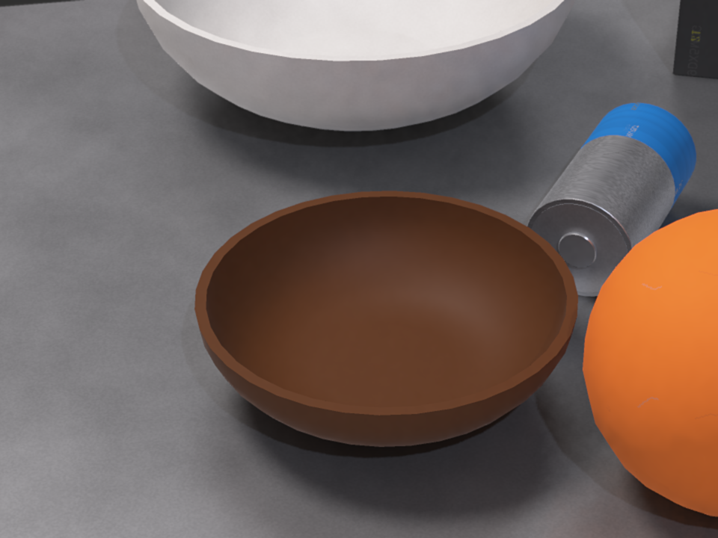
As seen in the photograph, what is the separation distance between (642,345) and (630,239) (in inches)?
3.80

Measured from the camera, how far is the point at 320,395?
1.570ft

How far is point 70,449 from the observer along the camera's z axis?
1.535 ft

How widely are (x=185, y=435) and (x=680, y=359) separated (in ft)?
0.46

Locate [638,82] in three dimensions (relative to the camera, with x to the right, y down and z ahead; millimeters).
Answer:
(98, -66, 627)

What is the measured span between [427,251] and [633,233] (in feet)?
0.20

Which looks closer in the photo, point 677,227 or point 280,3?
point 677,227

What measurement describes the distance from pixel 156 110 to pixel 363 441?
8.22 inches

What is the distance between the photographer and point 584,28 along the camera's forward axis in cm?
66.1

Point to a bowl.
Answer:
(386, 316)

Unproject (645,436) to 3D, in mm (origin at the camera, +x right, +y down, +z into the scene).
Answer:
(67, 39, 415)

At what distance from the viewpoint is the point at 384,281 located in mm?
516

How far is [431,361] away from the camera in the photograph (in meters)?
0.49

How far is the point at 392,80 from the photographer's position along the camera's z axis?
0.55 metres

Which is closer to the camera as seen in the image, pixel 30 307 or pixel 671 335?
pixel 671 335

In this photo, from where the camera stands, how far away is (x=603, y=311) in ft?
1.41

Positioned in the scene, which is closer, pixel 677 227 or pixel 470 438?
pixel 677 227

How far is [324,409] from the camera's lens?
0.44 metres
